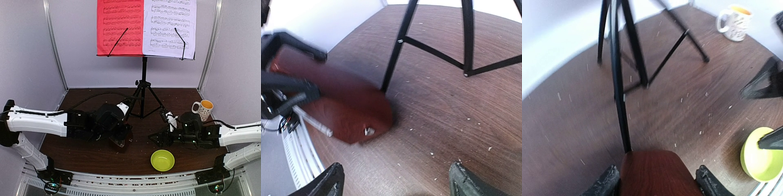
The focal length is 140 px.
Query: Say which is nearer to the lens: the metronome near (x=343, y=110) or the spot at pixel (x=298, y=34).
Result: The metronome near (x=343, y=110)
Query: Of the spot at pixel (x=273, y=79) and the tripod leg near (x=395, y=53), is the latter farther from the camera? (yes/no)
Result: Yes
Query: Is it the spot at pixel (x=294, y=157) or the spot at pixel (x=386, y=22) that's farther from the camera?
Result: The spot at pixel (x=386, y=22)
